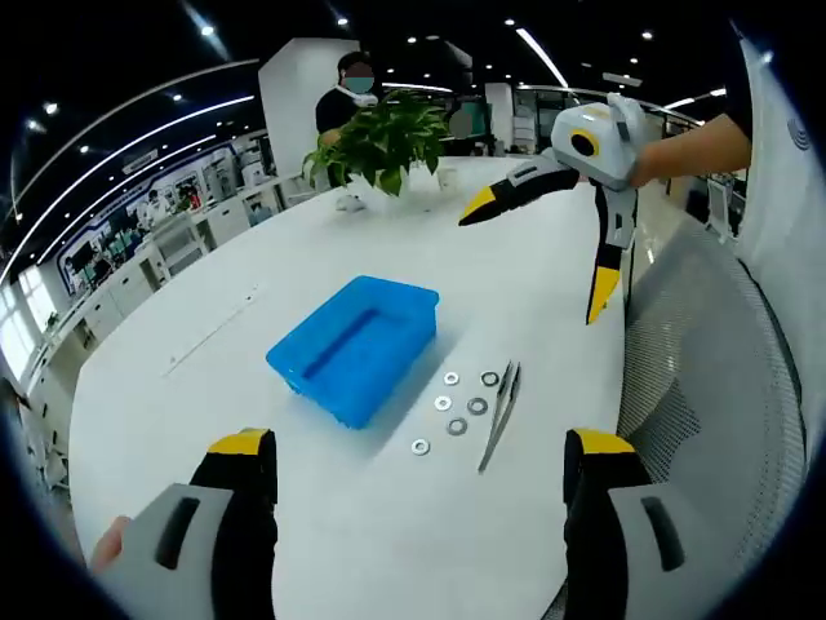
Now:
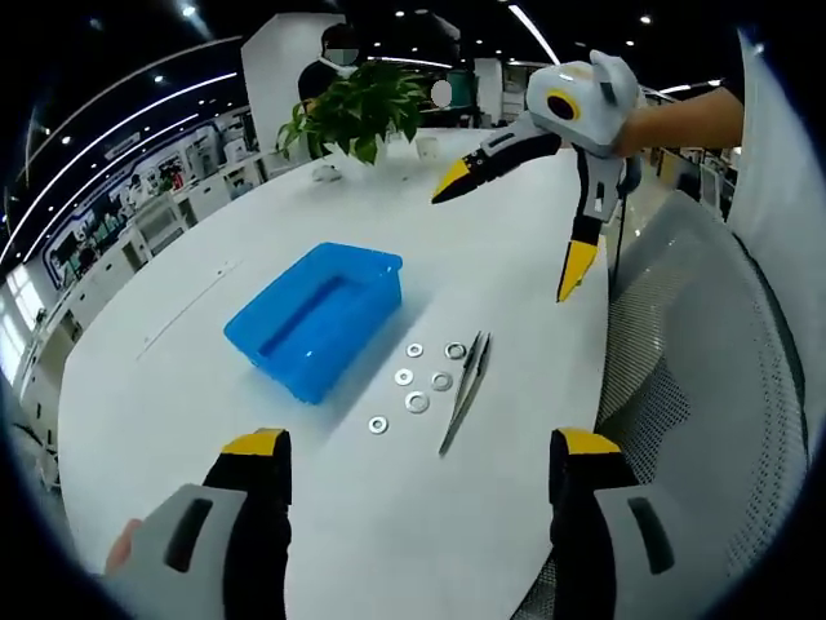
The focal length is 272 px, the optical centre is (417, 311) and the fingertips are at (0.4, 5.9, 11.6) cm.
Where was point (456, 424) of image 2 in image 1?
[492, 445]
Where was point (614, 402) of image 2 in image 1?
[632, 422]
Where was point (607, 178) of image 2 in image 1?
[623, 210]
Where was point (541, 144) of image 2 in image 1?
[561, 177]
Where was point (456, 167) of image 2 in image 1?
[480, 195]
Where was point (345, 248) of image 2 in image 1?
[383, 282]
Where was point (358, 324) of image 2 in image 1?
[399, 355]
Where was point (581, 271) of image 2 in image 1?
[606, 295]
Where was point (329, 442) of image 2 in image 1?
[374, 462]
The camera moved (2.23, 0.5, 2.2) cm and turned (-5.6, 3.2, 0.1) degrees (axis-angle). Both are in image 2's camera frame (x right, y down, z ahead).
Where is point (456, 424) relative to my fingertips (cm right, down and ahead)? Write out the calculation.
Same point in image 1: (492, 445)
Lens distortion: too large to triangulate
Depth ≈ 19.8 cm
Right of the camera ≈ 3.0 cm
Down from the camera ≈ 8.8 cm
Offset = (right, down, depth) - fingertips = (3.0, 8.8, 19.8) - (0.4, 5.9, 11.6) = (2.6, 2.9, 8.2) cm
Between the fingers? no
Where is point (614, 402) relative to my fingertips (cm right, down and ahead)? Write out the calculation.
Same point in image 1: (632, 422)
Lens distortion: too large to triangulate
Depth ≈ 20.2 cm
Right of the camera ≈ 19.1 cm
Down from the camera ≈ 8.8 cm
Offset = (right, down, depth) - fingertips = (19.1, 8.8, 20.2) - (0.4, 5.9, 11.6) = (18.7, 2.9, 8.6) cm
Between the fingers? no
